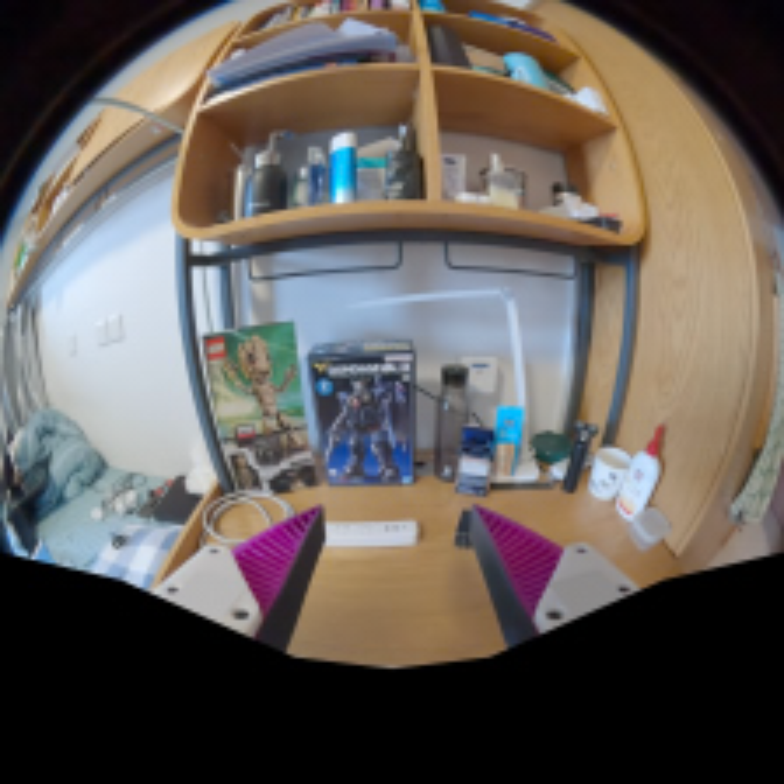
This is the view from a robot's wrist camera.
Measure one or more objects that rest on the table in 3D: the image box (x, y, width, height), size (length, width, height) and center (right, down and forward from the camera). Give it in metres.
white power strip: [326, 522, 94, 24]; [0.163, 0.040, 0.029]; [-0.036, 0.255, 0.500] m

